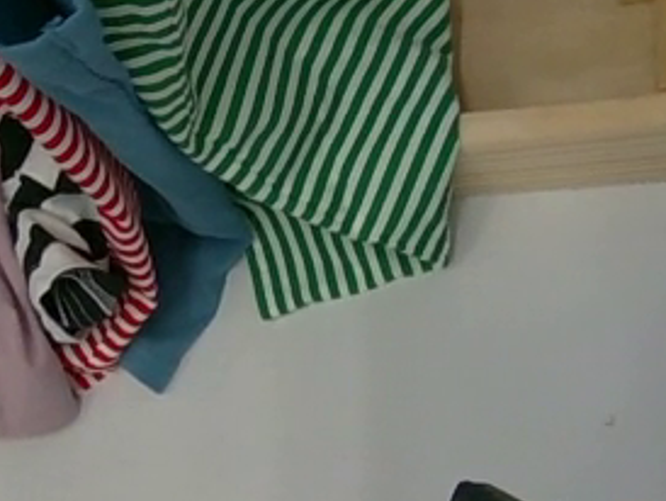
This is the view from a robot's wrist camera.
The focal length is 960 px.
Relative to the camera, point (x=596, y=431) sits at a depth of 434 mm.
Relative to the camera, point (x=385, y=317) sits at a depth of 484 mm.
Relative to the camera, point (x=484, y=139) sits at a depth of 452 mm.
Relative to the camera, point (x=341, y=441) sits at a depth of 463 mm.
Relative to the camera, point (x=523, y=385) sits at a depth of 452 mm.
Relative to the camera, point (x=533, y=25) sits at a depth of 522 mm.
